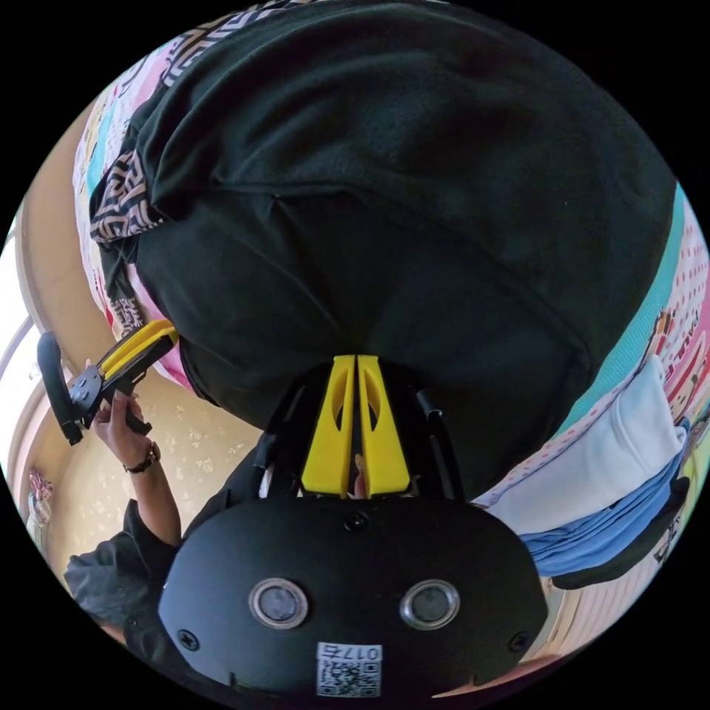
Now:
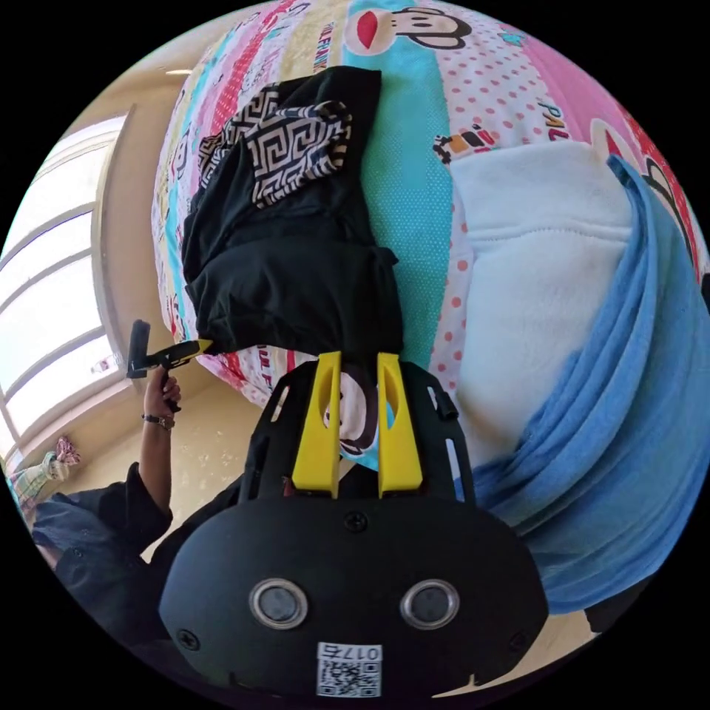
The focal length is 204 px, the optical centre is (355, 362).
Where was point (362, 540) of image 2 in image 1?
on the gripper
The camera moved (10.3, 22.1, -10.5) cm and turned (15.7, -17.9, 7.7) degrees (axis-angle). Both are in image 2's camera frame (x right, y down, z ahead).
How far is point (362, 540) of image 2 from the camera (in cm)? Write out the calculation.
In image 1: it moves with the camera, so can't triangulate
Depth by eye ≈ 4.0 cm
